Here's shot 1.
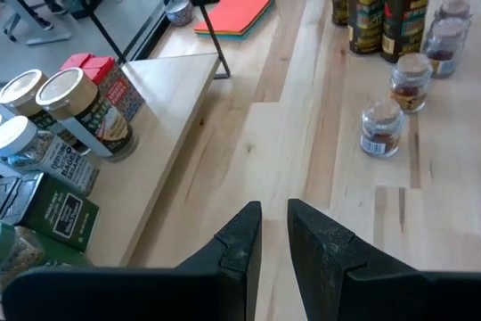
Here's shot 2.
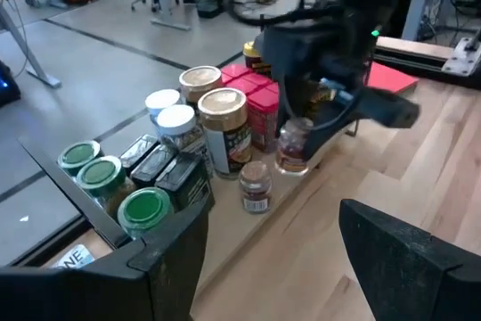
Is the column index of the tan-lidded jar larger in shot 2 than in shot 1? Yes.
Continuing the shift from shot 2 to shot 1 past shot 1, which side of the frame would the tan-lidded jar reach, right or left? Left.
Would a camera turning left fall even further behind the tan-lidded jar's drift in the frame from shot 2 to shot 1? No.
